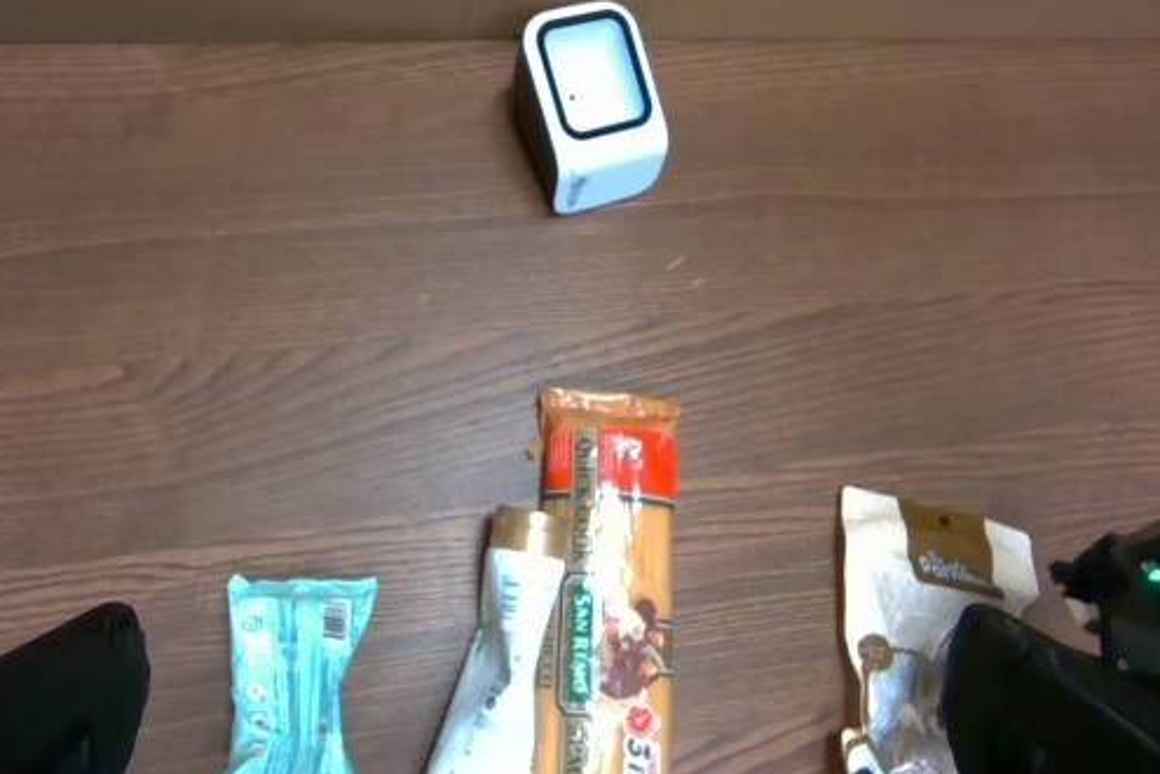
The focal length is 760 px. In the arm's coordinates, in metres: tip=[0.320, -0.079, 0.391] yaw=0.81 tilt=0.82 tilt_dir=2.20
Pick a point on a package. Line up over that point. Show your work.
Package: at (610, 430)
Where the gripper would land: (400, 647)
Offset right in the picture ≈ 0.126 m
Offset up in the picture ≈ 0.137 m
Picture right, in the arm's axes = (cos(yaw), sin(yaw)) = (cos(0.81), sin(0.81)) = (0.689, 0.724)
Picture up, in the arm's axes = (-sin(yaw), cos(yaw)) = (-0.724, 0.689)
Move = offset right * picture right + offset up * picture up = 0.126 * (0.689, 0.724) + 0.137 * (-0.724, 0.689) = (-0.012, 0.186) m
New position = tip + move = (0.320, -0.079) + (-0.012, 0.186) = (0.308, 0.107) m
Length of the move = sqrt((-0.012)^2 + 0.186^2) = 0.186 m
Lined up to begin with (within 0.02 m)? 0.186 >= 0.02, so no
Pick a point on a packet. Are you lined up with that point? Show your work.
Packet: at (298, 620)
Where the gripper would land: (400, 647)
Offset right in the picture ≈ -0.060 m
Offset up in the picture ≈ 0.013 m
Picture right, in the arm's axes = (cos(yaw), sin(yaw)) = (cos(0.81), sin(0.81)) = (0.689, 0.724)
Picture up, in the arm's axes = (-sin(yaw), cos(yaw)) = (-0.724, 0.689)
Move = offset right * picture right + offset up * picture up = -0.060 * (0.689, 0.724) + 0.013 * (-0.724, 0.689) = (-0.051, -0.034) m
New position = tip + move = (0.320, -0.079) + (-0.051, -0.034) = (0.269, -0.113) m
Length of the move = sqrt((-0.051)^2 + (-0.034)^2) = 0.061 m
Lined up (within 0.02 m)? 0.061 >= 0.02, so no
